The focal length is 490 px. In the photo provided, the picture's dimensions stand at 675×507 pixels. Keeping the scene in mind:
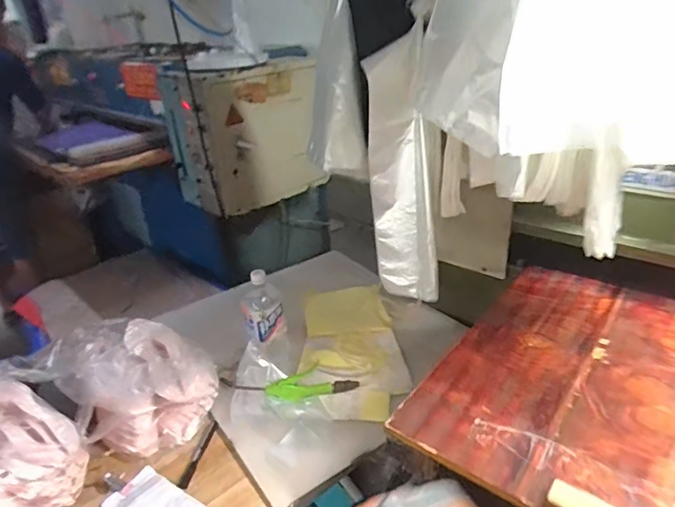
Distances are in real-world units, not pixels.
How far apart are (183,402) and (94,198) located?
6.096ft

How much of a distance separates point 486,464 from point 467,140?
393 millimetres

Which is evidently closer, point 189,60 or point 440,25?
point 440,25

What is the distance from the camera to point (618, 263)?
0.890 m

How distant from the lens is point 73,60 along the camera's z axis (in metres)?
2.100

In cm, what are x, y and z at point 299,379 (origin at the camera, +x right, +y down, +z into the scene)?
(-7.5, 24.6, 95.9)

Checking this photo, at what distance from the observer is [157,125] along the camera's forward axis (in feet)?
6.972

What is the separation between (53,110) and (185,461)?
1978 mm

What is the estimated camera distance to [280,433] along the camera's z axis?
2.947ft

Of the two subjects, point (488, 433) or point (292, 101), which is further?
point (292, 101)

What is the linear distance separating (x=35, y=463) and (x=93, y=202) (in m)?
1.989

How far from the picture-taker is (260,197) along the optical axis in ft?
5.703

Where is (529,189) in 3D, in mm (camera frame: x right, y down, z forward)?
(257, -86, 654)

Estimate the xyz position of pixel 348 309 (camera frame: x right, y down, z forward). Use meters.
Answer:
(0.027, 0.137, 1.188)

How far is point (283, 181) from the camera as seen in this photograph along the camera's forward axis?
1.761 meters

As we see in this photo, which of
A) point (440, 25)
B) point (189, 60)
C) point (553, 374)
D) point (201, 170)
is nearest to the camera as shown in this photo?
point (440, 25)

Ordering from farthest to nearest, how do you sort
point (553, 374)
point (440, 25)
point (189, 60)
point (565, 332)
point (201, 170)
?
point (201, 170) → point (189, 60) → point (565, 332) → point (553, 374) → point (440, 25)

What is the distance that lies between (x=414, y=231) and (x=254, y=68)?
37.88 inches

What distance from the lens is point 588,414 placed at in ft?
2.113

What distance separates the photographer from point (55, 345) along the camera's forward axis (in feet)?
3.240

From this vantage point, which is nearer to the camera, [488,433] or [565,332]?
[488,433]

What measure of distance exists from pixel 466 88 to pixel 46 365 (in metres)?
0.937

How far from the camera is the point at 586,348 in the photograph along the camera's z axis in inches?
29.77
